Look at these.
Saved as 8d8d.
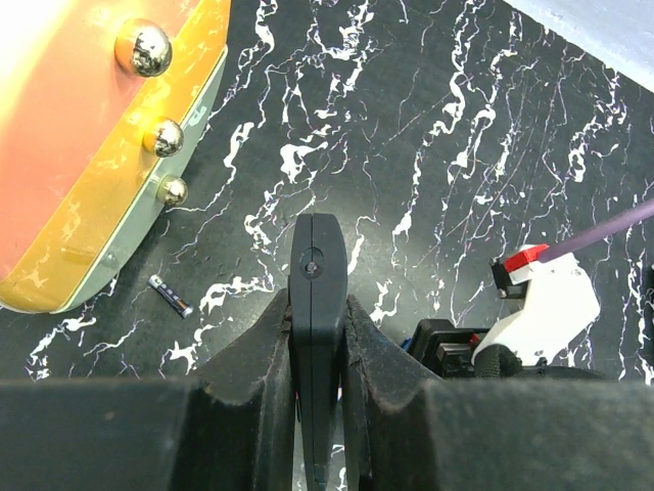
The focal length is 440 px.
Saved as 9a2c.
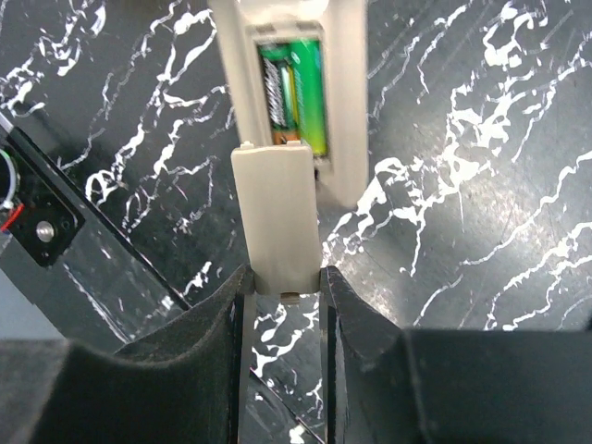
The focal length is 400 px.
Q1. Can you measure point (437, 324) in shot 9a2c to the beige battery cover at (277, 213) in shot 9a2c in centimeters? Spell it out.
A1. Twenty-three centimetres.

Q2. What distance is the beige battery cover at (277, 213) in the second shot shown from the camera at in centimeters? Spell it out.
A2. Thirteen centimetres.

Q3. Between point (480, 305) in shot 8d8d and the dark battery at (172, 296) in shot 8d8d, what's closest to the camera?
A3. The dark battery at (172, 296) in shot 8d8d.

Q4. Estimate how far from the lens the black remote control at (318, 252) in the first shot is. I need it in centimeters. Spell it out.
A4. Eleven centimetres.

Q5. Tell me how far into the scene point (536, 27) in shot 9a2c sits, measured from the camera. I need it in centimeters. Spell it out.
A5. Twenty-seven centimetres.

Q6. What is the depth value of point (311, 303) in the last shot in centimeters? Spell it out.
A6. Thirty-three centimetres.

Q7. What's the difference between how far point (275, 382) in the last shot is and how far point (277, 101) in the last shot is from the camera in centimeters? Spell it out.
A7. Twenty-one centimetres.

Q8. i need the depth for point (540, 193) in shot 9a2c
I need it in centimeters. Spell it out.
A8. Twenty-eight centimetres.

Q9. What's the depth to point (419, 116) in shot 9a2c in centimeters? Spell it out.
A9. Thirty centimetres.

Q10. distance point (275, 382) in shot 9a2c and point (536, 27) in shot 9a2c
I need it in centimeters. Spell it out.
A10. Thirty-four centimetres.

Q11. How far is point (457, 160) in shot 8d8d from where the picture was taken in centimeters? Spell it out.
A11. Forty-eight centimetres.

